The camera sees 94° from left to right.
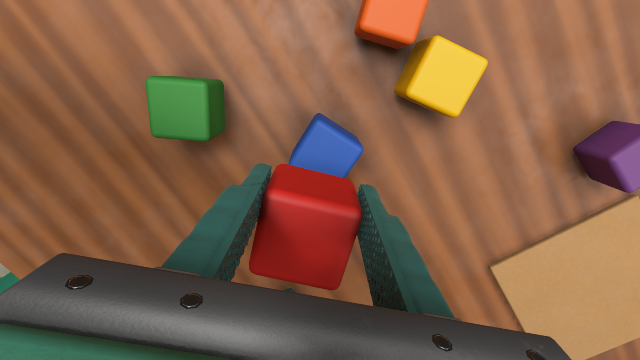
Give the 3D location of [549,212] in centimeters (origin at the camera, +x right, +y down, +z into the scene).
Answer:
(30.1, 4.3, 39.6)

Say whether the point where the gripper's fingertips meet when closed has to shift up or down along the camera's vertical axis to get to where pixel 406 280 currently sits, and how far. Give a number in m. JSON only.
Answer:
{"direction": "down", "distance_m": 0.029}

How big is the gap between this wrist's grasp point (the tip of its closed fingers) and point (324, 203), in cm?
3.7

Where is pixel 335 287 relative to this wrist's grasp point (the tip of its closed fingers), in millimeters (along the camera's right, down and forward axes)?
(14, 60, -18)

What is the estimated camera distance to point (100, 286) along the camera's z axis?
0.065 metres

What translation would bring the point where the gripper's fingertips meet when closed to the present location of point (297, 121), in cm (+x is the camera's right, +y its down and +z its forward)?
(-2.2, -7.6, 14.9)

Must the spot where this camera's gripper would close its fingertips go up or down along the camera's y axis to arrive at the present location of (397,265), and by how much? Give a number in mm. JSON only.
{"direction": "down", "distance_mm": 26}

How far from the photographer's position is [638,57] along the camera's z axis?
1.094 feet

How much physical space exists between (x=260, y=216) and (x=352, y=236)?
5.5 centimetres

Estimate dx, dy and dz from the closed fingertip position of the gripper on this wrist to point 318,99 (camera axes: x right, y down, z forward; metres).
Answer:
(0.003, -0.100, 0.140)

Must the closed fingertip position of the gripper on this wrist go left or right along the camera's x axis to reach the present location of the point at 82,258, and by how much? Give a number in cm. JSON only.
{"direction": "left", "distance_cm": 5.2}

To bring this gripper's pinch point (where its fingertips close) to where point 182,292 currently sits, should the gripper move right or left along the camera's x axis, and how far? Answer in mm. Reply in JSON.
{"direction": "left", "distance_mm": 27}

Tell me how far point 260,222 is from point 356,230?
5.6cm

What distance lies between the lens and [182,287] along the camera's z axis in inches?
2.76

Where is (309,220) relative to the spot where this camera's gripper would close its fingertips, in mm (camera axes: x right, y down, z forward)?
(-1, 16, -35)

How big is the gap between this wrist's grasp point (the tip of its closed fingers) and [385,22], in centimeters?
17.5

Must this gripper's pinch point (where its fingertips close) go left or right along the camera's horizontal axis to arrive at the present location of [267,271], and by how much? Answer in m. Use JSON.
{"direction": "left", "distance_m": 0.028}

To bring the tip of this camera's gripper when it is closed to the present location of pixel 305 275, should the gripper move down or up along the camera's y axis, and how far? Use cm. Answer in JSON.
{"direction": "down", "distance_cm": 5.1}

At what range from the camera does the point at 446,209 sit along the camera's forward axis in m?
0.394

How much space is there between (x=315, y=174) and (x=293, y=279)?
0.072 metres
